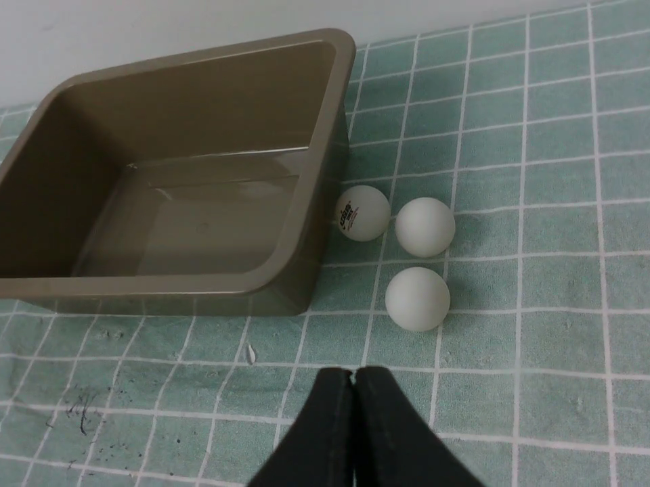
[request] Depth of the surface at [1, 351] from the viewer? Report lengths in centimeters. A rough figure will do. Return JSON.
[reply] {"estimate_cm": 54}
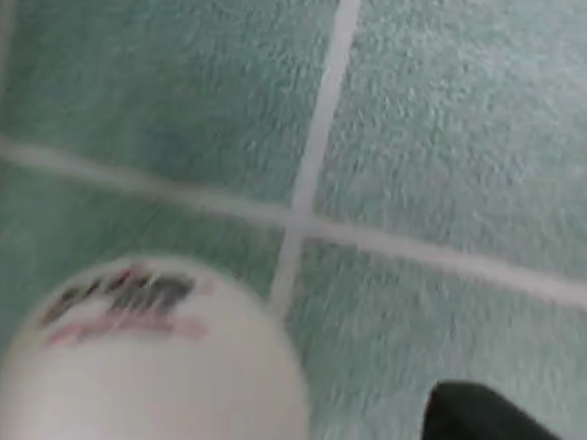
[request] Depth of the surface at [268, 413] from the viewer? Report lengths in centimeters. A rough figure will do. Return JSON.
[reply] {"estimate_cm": 15}
